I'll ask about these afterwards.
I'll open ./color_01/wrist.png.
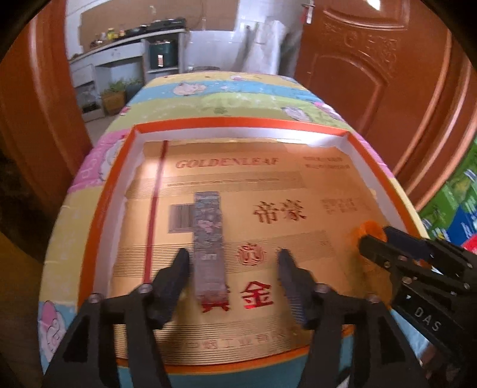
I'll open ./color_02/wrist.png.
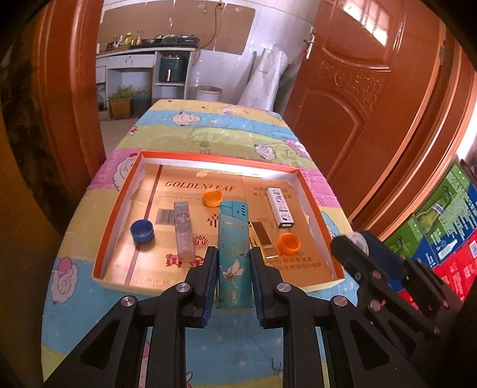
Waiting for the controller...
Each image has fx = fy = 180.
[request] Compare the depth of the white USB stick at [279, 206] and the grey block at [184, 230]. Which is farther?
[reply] The white USB stick.
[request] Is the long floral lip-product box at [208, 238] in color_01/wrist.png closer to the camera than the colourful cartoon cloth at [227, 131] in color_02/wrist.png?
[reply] Yep.
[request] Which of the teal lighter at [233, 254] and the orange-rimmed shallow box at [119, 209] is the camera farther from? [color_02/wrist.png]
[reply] The orange-rimmed shallow box.
